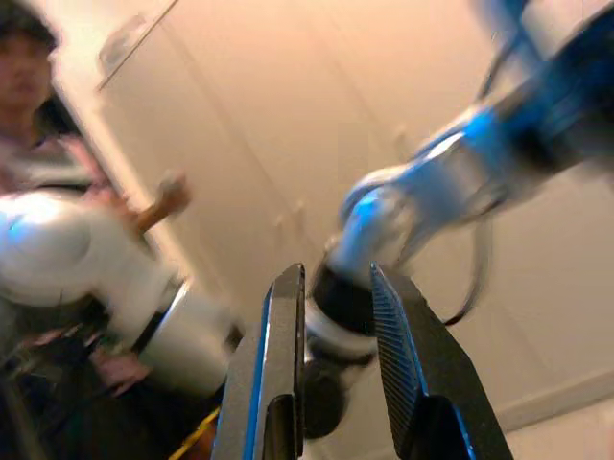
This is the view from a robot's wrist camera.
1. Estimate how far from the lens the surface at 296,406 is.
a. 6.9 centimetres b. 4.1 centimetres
a
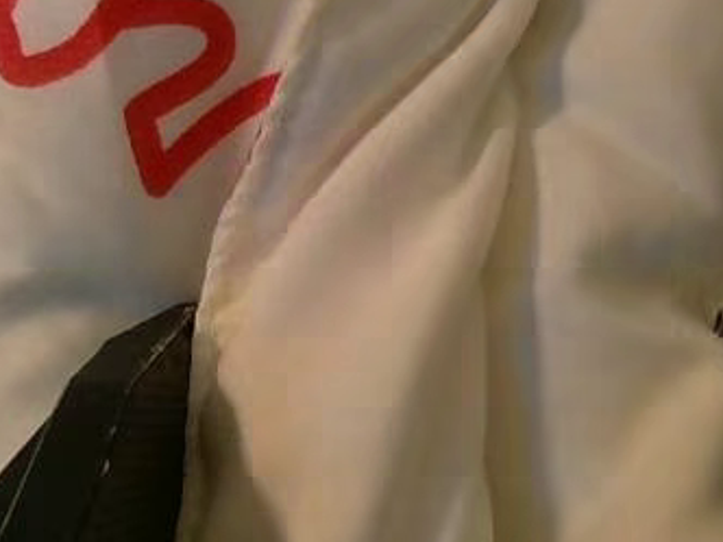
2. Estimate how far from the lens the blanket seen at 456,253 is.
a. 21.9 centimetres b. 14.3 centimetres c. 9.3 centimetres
c
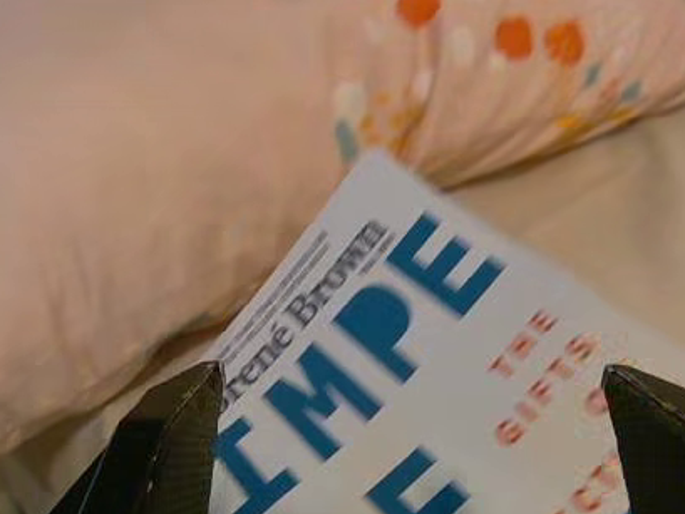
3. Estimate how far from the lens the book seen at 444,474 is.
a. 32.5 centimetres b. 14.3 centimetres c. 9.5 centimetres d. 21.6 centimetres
d
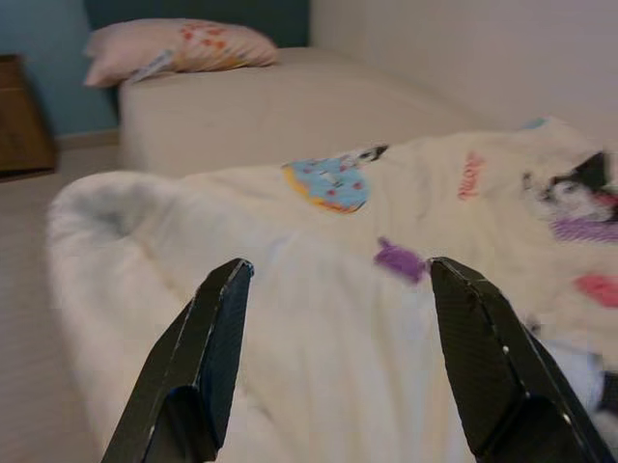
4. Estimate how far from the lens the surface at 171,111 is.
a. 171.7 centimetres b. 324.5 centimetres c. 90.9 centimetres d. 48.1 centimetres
c
